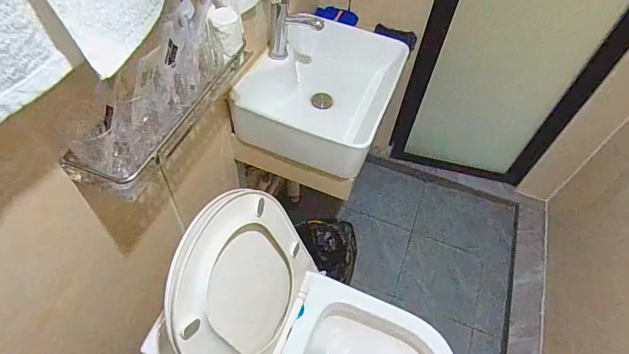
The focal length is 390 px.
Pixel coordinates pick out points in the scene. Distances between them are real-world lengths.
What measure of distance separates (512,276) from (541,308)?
0.443 ft

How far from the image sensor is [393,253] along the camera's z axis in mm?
1526

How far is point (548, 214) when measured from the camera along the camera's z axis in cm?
153.1

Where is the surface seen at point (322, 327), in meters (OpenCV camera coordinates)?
(0.023, 0.430, 1.120)

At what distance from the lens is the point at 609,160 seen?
4.127 feet

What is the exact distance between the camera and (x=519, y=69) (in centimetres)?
143.7

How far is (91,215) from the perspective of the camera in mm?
664

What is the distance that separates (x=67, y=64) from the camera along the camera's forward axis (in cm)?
40.8

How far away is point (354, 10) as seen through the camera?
1362 millimetres

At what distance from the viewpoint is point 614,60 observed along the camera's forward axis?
1.20 metres

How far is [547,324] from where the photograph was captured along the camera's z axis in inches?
50.65

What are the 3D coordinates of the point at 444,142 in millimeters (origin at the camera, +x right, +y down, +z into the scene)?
(552, -147, 1658)

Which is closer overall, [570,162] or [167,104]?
[167,104]

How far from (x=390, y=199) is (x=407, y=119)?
0.35 metres

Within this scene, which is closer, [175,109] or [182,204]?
[175,109]

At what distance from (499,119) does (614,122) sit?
37.4 centimetres

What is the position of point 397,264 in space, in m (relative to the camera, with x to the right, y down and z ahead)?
(0.320, 0.336, 1.514)

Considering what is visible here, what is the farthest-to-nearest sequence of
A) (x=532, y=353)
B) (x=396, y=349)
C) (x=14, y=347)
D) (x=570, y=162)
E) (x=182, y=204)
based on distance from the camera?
(x=570, y=162) → (x=532, y=353) → (x=396, y=349) → (x=182, y=204) → (x=14, y=347)

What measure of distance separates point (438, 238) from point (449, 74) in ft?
2.19

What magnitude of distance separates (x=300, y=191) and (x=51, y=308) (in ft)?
3.37

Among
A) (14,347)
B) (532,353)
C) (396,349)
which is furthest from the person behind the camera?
(532,353)

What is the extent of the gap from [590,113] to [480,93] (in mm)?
383

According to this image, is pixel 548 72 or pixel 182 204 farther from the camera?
pixel 548 72
